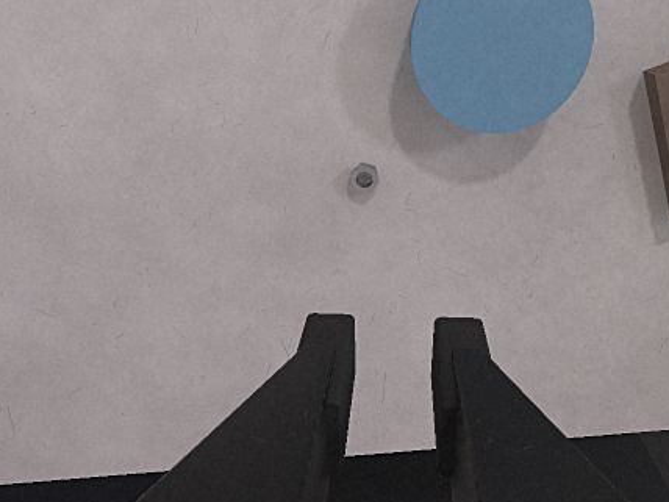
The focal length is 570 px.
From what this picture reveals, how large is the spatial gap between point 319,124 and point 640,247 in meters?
0.134

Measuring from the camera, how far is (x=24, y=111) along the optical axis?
216 millimetres

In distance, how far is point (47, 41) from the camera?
0.670 feet

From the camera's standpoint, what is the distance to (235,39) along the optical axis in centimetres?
19.8

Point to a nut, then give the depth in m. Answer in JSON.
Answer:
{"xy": [360, 185], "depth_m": 0.212}

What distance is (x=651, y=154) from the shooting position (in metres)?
0.199

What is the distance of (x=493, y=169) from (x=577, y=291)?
2.54 inches

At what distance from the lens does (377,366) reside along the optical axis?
25.0 cm

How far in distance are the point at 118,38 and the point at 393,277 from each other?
5.20 inches

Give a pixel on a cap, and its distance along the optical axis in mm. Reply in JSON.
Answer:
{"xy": [502, 36], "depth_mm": 171}

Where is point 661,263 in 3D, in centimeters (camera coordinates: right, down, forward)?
(13.1, 0.5, 21.7)

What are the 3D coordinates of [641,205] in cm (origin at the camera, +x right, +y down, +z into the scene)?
(11.8, -1.7, 20.8)

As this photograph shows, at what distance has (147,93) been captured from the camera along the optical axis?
0.684ft

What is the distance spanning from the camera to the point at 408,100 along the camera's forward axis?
200 mm

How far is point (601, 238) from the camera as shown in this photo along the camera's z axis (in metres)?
0.215
